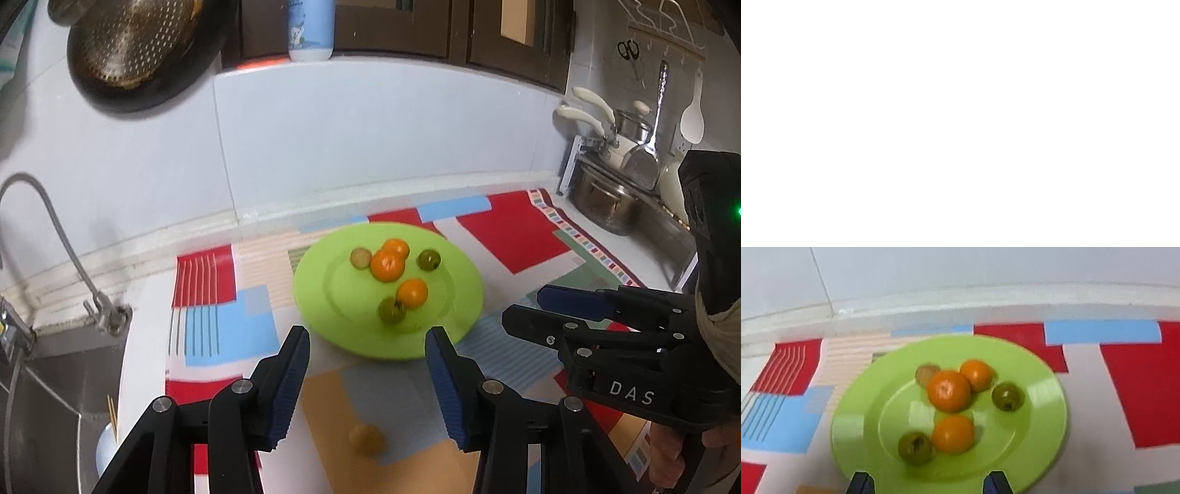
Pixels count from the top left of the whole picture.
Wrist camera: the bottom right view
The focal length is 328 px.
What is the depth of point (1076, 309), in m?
0.355
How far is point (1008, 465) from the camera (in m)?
0.246
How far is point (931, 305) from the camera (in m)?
0.397
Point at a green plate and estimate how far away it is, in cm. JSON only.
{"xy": [1046, 430], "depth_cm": 26.0}
